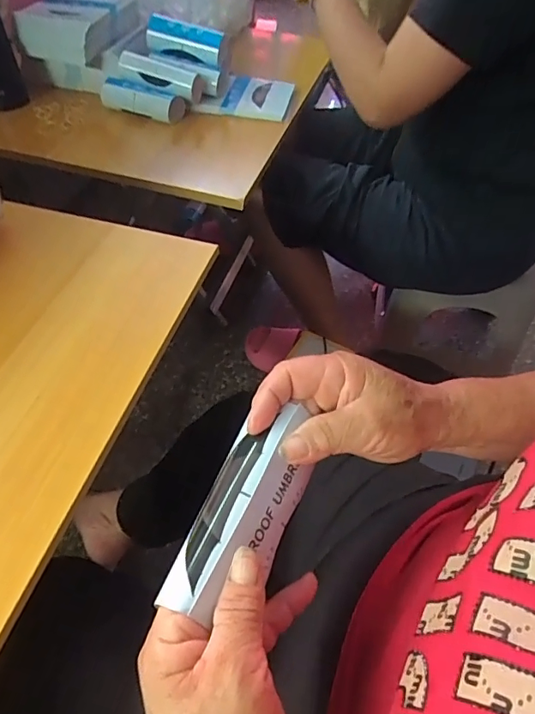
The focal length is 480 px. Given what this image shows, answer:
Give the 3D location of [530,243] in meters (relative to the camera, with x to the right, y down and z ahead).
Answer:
(0.422, -0.182, 0.767)

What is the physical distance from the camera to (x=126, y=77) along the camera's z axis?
0.732 metres

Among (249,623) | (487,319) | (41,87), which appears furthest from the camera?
(487,319)

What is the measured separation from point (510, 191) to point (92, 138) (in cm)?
66.9

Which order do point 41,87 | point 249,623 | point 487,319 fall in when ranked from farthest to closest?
point 487,319
point 41,87
point 249,623

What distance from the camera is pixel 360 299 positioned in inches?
51.68

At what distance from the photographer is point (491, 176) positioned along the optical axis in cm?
68.7

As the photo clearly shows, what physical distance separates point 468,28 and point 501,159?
0.195 metres

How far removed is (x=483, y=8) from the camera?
0.503m

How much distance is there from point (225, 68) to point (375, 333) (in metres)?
0.655

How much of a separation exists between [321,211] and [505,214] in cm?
28.5

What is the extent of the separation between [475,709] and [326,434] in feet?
0.417

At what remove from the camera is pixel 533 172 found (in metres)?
0.681

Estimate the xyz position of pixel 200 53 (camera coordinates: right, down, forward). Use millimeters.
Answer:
(-105, -471, 743)

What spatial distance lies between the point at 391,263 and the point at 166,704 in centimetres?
76.4

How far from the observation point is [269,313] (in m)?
1.360

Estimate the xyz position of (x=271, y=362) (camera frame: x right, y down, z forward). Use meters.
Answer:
(0.009, 0.013, 1.094)

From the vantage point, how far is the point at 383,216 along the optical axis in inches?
30.94

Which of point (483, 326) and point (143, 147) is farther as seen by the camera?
point (483, 326)

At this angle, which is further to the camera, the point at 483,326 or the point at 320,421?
the point at 483,326

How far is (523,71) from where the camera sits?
59.5 centimetres

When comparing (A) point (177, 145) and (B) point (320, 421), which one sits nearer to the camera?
(B) point (320, 421)

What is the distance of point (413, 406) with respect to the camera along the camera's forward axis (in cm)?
26.6
